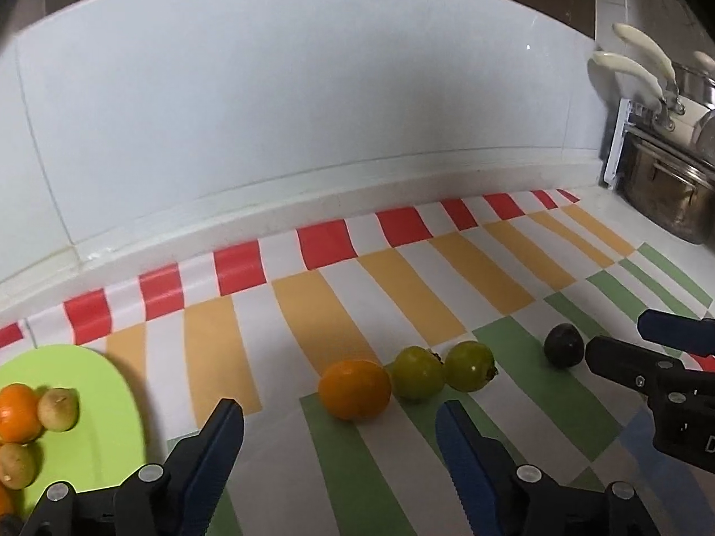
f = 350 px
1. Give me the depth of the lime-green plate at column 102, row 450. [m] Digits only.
0.146
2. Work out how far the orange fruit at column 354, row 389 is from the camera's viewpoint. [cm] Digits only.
16.3
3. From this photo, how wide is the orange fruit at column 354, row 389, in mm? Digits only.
36
